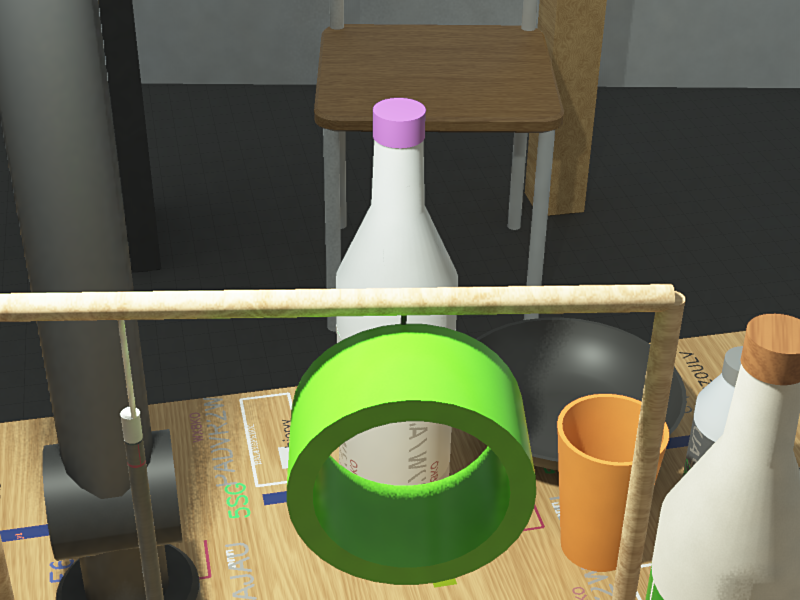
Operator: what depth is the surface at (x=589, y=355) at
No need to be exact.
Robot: 102cm
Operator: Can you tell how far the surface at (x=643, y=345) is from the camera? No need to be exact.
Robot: 100cm
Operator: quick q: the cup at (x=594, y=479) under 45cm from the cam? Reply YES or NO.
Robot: NO
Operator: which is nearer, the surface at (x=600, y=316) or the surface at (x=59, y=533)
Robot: the surface at (x=59, y=533)
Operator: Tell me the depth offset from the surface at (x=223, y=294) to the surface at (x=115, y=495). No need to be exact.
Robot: 22cm
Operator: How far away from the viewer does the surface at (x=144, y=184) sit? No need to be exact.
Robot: 256cm
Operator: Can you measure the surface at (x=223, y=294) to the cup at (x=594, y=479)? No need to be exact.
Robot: 38cm
